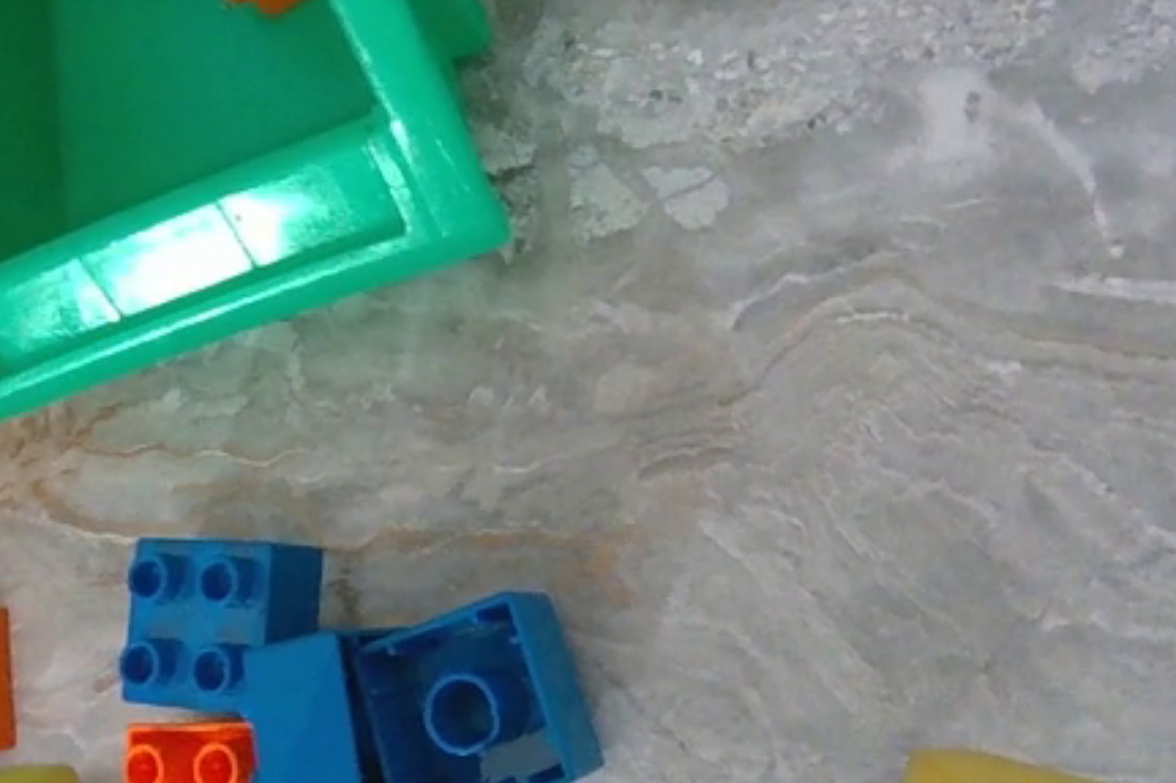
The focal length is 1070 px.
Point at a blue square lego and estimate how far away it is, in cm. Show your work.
Position in the image: (473, 705)
Edges: (378, 740), (576, 676)
Span in pixels = √((576 − 378)² + (740 − 676)²) = 208 px
Real span ≈ 3.5 cm
Depth = focal length × real span / span in pixels = 1070 × 3.5 / 208 = 18.0 cm
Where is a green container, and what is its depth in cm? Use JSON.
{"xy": [69, 167], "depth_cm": 25.1}
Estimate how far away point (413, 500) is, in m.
0.209
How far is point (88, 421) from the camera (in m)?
0.244
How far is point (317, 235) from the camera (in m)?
0.186
